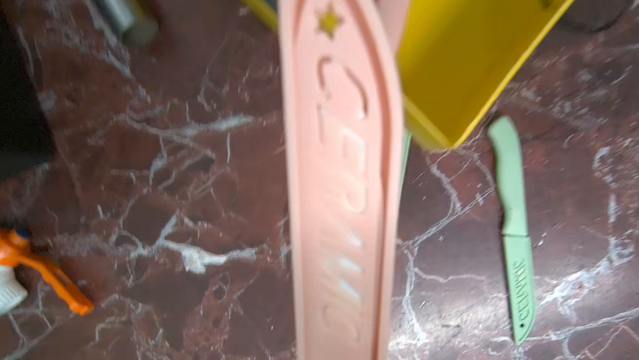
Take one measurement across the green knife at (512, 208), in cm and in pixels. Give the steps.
Physical size ~ 16.4 cm
Opposite edges: (501, 118), (528, 333)
Size in pixels = sqrt((528 - 501)**2 + (333 - 118)**2) = 217 px
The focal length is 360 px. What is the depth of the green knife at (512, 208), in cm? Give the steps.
Distance = focal length * physical size / size in pixels = 360 * 16.4 / 217 = 27.2 cm
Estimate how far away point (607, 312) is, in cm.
29.9
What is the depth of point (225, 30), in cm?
29.1
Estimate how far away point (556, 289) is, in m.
0.299
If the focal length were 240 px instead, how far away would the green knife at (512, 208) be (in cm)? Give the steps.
Distance = focal length * physical size / size in pixels = 240 * 16.4 / 217 = 18.1 cm
